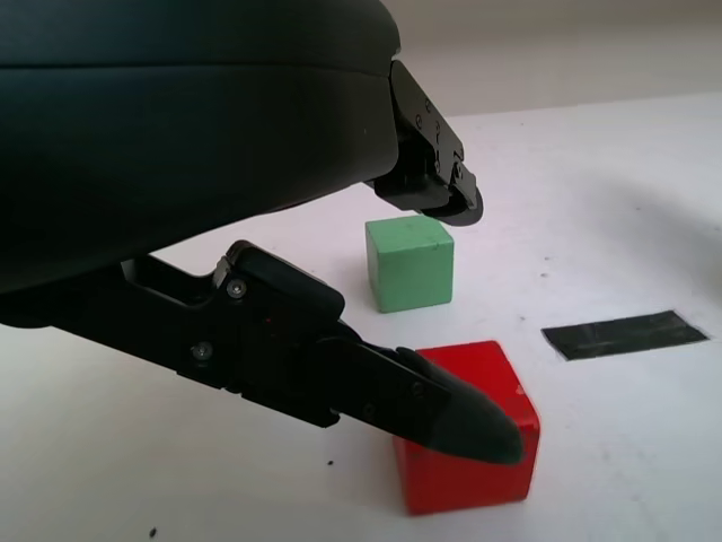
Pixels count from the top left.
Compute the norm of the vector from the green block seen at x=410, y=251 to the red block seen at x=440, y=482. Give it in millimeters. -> approximately 133 millimeters
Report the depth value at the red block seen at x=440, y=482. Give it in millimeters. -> approximately 164 millimeters
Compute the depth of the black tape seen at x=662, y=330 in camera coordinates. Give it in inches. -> approximately 9.8 inches
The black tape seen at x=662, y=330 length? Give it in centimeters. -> approximately 8.0 centimeters
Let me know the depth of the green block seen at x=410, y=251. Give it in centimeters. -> approximately 26.2 centimeters
